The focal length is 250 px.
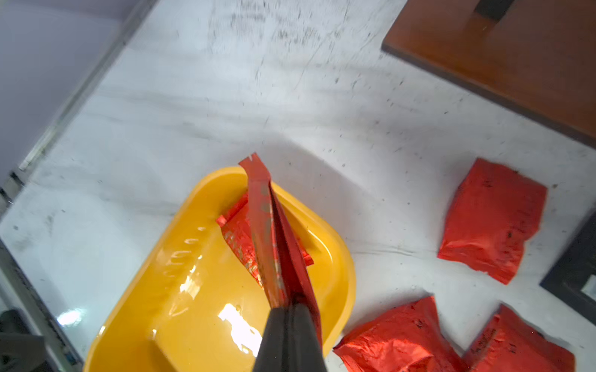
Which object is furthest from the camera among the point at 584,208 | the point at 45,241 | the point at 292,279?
the point at 45,241

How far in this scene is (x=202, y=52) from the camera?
326mm

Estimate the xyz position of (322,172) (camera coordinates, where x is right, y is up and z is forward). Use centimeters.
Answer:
(2.5, 1.4, 27.5)

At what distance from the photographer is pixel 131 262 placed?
0.297m

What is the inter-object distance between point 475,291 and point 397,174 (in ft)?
0.385

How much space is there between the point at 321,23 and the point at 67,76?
41.7cm

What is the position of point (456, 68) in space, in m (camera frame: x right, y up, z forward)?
(0.155, 0.108, 0.252)

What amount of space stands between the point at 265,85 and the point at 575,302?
0.346 metres

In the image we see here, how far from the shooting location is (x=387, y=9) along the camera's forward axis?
0.289 metres

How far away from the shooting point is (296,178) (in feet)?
0.914

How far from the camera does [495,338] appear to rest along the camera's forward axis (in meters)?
0.212

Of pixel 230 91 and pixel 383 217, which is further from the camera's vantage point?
pixel 230 91

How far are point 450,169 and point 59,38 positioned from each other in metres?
0.559

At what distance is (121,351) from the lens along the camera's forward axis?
0.796ft

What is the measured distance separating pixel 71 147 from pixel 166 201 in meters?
0.180

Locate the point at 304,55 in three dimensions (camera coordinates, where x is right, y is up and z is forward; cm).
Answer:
(0.8, 14.7, 29.9)

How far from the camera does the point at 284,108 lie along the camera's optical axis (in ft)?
0.964

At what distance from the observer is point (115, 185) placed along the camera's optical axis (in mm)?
318

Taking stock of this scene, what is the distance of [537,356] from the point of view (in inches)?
8.07

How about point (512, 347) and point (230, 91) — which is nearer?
point (512, 347)

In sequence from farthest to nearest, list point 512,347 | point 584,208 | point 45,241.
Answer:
point 45,241 > point 584,208 > point 512,347

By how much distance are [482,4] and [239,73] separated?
0.262 m
